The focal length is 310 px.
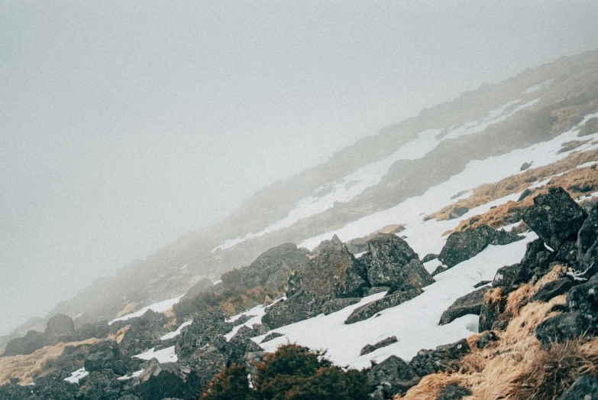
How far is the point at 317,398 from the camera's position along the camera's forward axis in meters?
4.04

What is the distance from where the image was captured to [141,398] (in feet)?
29.1

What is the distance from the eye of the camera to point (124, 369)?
12.9m

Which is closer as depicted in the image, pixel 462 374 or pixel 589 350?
pixel 589 350

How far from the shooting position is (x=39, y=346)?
28.0 meters

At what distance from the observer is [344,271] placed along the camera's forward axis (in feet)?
37.6

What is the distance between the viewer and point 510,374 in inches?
118

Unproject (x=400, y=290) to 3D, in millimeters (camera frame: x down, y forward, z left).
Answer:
(2563, 8922, -2889)

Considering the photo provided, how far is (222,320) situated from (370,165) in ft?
207

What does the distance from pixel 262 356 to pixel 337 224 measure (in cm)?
4080

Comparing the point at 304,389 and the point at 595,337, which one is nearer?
the point at 595,337

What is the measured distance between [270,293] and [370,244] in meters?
8.25

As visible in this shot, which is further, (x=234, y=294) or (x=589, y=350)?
(x=234, y=294)

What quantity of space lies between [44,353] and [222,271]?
24.7m

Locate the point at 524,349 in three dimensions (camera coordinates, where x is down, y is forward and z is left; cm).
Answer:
(157, 330, -237)

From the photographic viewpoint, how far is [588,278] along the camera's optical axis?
3.95 m

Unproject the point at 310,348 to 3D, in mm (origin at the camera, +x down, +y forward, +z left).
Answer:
(3350, 7094, -259)

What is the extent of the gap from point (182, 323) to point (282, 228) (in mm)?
35612

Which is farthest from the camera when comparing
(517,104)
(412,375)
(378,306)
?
(517,104)

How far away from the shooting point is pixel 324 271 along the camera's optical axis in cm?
1203

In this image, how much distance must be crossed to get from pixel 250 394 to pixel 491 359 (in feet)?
11.1

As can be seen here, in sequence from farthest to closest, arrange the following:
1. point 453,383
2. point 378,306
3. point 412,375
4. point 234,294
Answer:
point 234,294 > point 378,306 > point 412,375 > point 453,383

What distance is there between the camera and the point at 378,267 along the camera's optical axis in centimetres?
1109
